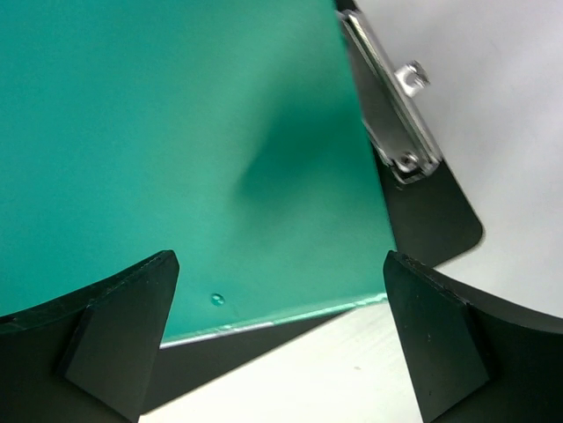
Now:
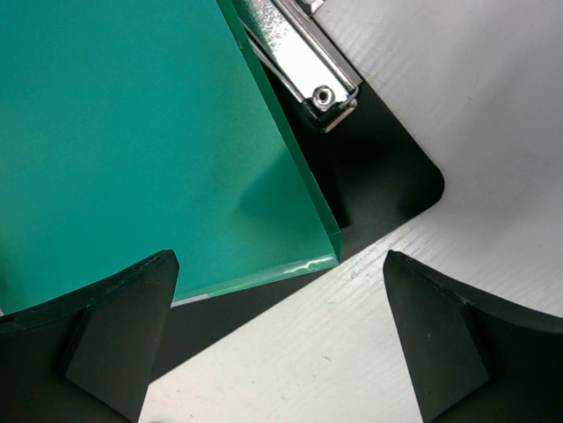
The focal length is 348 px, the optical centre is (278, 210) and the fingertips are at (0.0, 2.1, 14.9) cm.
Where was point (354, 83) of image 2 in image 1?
[435, 158]
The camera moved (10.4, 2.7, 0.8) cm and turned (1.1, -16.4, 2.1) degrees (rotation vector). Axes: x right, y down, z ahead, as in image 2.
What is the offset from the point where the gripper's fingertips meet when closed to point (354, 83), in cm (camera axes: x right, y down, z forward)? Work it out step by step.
Match in image 1: (435, 158)
Lens distortion: small
With the camera's turn undone = (435, 158) rotated by (-1.1, 16.4, -2.1) degrees = (574, 146)
Disparity in x = 574 - 354 = 220 px
Pixels from centre = 574 - 278 = 296 px
Depth = (focal length * move right - pixels from centre * move ahead) / disparity = (348 * 10.4 - 296 * 0.8) / 220 = (3619.2 - 236.8) / 220 = 3382.4 / 220 = 15.4 cm
Right of the camera = (x - centre x) * depth / focal length = (354 - 278) * 15.4 / 348 = 3.4 cm
Down from the camera = (y - centre y) * depth / focal length = (83 - 210) * 15.4 / 348 = -5.6 cm
Offset = (right, down, depth) - fingertips = (3.4, -5.6, 15.4) - (0.0, 2.1, 14.9) = (3.4, -7.7, 0.5) cm
Would closing now pinch that exact spot? no
